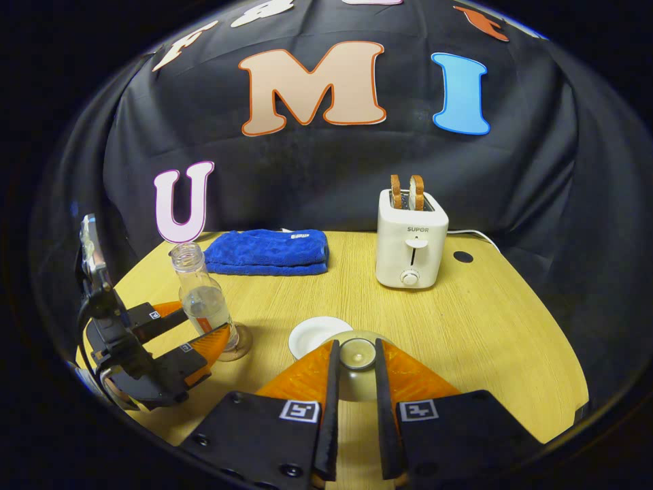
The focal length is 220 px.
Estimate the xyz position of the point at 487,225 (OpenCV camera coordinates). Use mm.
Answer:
(469, -70, 512)

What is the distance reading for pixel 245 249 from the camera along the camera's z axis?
0.55 m

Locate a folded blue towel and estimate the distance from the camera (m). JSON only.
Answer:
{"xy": [266, 252], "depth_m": 0.526}

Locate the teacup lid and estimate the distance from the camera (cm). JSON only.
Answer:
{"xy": [358, 355], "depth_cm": 12.3}

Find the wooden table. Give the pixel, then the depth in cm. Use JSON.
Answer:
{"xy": [487, 333], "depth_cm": 25.7}

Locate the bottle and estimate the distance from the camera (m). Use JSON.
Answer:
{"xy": [201, 303], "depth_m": 0.221}

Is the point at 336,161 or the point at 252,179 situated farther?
the point at 252,179

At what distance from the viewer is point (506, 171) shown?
1.342 ft

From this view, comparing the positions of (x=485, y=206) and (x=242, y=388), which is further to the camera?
(x=485, y=206)

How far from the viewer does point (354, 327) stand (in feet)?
1.07

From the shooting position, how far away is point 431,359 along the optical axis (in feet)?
0.80

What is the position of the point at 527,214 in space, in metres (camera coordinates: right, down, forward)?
(0.594, -0.115, 0.438)

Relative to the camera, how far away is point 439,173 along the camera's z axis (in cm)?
49.5

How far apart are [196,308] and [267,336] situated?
0.15 m

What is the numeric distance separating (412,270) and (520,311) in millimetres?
252

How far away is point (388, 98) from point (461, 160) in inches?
10.57

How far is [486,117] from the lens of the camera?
1.179ft

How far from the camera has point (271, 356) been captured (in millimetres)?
284

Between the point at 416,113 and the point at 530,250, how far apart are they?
1.964 feet

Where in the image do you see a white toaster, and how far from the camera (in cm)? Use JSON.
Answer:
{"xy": [411, 245], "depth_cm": 32.7}

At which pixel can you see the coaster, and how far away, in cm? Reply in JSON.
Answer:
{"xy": [240, 348], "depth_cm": 29.1}

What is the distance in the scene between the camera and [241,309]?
38.7cm

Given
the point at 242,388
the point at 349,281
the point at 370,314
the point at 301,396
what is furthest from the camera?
the point at 349,281
